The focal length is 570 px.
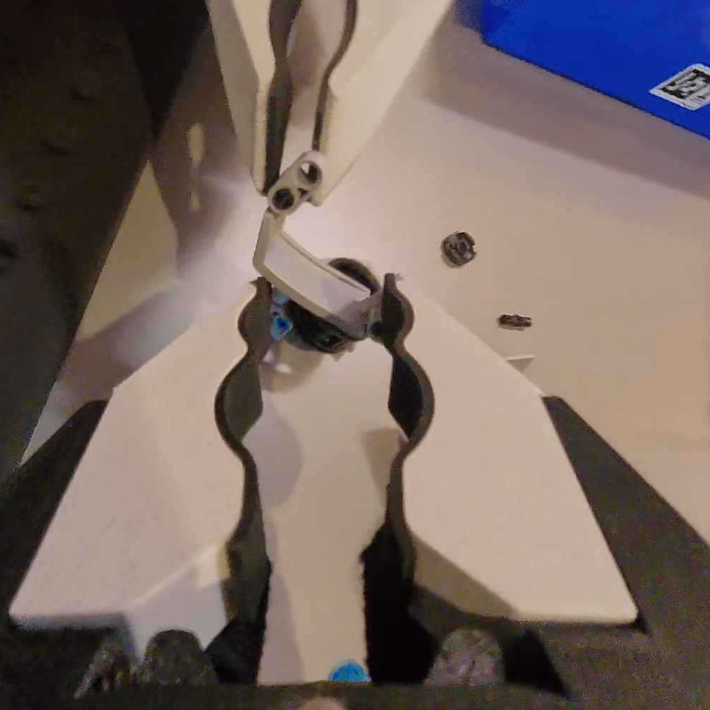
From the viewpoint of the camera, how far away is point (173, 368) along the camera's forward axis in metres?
0.098

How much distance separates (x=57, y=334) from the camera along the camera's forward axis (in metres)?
0.173

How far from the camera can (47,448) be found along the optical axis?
81 mm

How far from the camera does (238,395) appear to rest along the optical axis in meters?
0.099

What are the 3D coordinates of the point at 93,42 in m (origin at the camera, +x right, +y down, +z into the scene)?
(-0.091, -0.108, 0.189)

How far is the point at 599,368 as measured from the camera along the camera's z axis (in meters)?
0.305

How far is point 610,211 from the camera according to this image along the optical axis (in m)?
0.338

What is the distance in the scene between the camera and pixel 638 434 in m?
0.308

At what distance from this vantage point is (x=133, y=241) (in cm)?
20.3

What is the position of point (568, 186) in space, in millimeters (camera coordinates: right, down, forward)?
(118, -95, 325)

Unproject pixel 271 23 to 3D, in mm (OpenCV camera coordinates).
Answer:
(-19, -74, 125)

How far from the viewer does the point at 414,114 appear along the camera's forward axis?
11.11 inches
